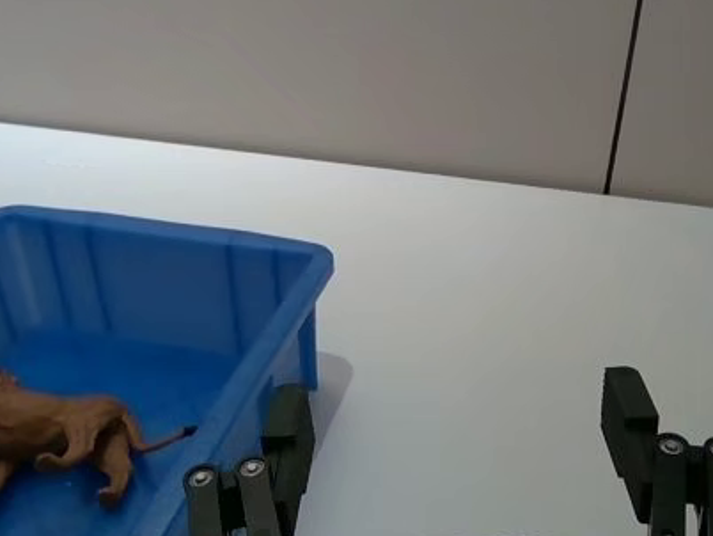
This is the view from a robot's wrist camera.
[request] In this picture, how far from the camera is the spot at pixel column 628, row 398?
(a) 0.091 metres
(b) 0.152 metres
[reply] b
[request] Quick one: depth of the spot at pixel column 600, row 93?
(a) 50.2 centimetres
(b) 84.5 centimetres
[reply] a
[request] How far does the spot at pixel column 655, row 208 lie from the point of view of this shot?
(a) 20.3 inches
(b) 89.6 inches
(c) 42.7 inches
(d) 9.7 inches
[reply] a
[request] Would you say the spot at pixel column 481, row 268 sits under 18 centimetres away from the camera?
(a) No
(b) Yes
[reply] a
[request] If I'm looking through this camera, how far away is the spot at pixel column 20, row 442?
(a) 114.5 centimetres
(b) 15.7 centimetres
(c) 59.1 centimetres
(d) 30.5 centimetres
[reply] d
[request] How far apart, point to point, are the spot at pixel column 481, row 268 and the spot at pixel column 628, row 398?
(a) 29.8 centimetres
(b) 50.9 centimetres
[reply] a
